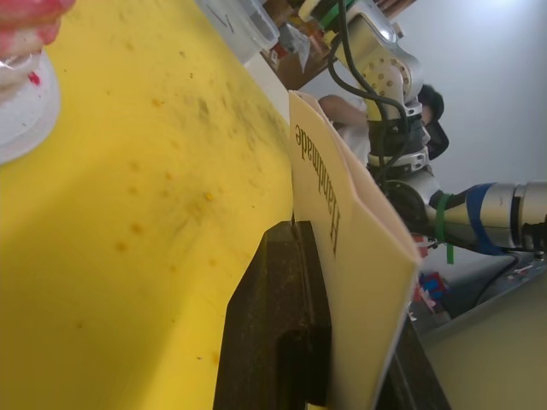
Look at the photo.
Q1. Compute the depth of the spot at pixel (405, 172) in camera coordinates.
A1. approx. 39.7 cm

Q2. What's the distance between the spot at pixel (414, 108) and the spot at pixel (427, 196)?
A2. approx. 10.0 cm

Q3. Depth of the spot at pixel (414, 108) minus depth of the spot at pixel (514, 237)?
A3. approx. 5.5 cm

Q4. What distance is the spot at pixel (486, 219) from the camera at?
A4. approx. 33.5 cm

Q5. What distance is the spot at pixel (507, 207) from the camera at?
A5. approx. 32.5 cm

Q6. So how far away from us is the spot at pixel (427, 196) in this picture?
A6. approx. 38.3 cm

